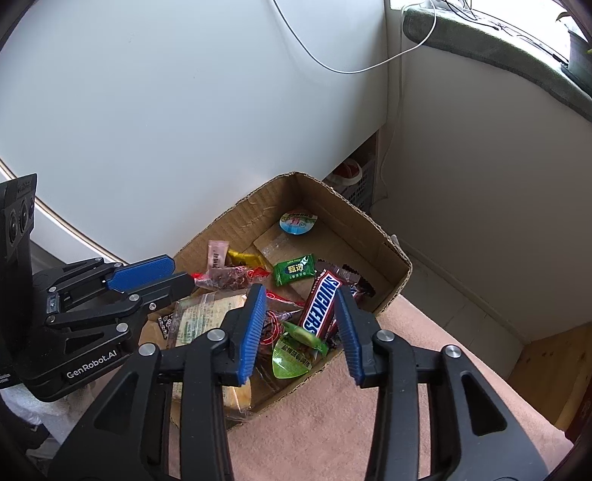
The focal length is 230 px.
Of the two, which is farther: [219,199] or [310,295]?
[219,199]

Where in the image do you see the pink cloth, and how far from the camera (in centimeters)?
[334,428], 17.1 centimeters

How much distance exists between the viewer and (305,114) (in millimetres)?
332

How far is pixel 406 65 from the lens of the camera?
35.2 cm

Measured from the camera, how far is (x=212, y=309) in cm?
19.7

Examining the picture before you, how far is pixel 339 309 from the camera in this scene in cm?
10.4

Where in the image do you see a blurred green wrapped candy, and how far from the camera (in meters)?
(300,334), 0.184 meters

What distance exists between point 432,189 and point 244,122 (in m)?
0.552

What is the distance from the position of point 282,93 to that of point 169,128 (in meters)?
0.163

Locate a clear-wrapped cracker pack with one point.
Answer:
[206, 315]

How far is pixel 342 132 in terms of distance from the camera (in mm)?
430

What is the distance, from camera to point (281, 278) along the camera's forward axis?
0.805 feet

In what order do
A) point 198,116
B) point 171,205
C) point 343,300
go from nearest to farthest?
point 343,300 → point 198,116 → point 171,205

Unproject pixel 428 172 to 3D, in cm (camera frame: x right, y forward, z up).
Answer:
(36.2, 54.6, 18.4)

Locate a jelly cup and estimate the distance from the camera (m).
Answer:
(299, 222), 0.253 m

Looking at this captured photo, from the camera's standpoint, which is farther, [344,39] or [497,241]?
[497,241]

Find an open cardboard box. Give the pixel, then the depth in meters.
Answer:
(236, 216), 0.247 meters

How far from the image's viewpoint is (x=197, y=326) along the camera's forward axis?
18.8 centimetres

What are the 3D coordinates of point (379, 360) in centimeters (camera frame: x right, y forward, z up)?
(2.9, 6.9, -4.2)

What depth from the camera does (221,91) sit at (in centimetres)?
21.9

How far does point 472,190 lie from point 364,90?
36.3 cm

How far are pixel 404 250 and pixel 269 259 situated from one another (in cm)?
84.4

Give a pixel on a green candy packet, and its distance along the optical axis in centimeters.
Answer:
(295, 275), 24.3 centimeters
